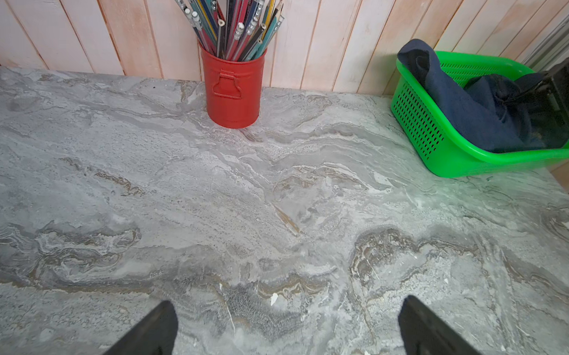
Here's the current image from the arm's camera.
Operator: what is distance of pixel (408,278) to the camera
Robot: Measured from the camera, pixel (408,278) is 31.3 centimeters away.
Operator: Can you tell how far pixel (484,186) is from the camera?
Robot: Pixel (484,186) lies at roughly 43.6 centimeters from the camera.
Operator: Quick one: depth of pixel (498,129)?
Robot: Relative to the camera, pixel (498,129) sits at a depth of 42.4 centimeters.
Operator: Which is the closer of the two, pixel (343,106) or pixel (275,341)?
Robot: For pixel (343,106) versus pixel (275,341), closer to the camera is pixel (275,341).
Operator: Could you estimate how far pixel (408,141) is from the camera?
Robot: In camera coordinates, pixel (408,141) has a depth of 46.7 centimeters.
Operator: depth of pixel (29,77)
Robot: The depth of pixel (29,77) is 38.6 centimeters.
